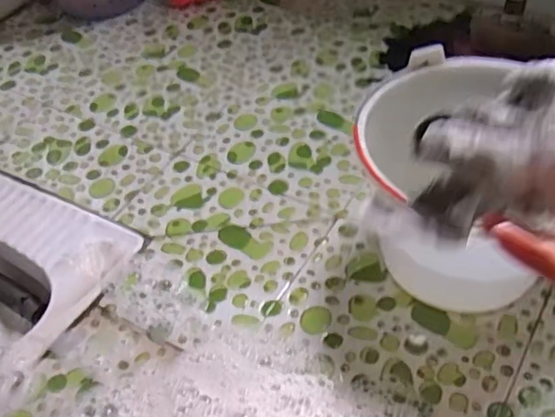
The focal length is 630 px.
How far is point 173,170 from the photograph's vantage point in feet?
3.289

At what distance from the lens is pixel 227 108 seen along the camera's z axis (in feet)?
3.623

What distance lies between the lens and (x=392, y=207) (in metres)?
0.513

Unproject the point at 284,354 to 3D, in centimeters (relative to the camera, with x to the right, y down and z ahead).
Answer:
(0.8, 17.9, 75.4)

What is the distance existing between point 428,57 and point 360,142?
0.179 metres

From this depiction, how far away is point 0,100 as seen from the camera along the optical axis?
3.828 feet

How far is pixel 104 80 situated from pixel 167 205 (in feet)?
1.203

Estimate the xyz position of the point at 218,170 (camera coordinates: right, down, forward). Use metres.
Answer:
(-0.095, -0.059, 1.000)

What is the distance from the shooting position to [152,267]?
2.834 feet

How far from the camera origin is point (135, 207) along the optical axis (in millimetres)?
953

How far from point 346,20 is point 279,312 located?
707 millimetres

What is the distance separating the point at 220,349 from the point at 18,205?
1.419 ft

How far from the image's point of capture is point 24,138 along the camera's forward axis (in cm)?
108.8

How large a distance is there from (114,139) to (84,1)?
0.411 m

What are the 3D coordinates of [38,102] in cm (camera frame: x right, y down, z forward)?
(-43.9, -19.2, 115.8)

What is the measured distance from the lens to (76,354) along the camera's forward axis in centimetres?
76.8

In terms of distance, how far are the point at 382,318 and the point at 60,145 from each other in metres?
0.624

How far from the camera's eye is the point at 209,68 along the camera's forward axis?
1.193 metres

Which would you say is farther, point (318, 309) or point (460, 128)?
point (318, 309)
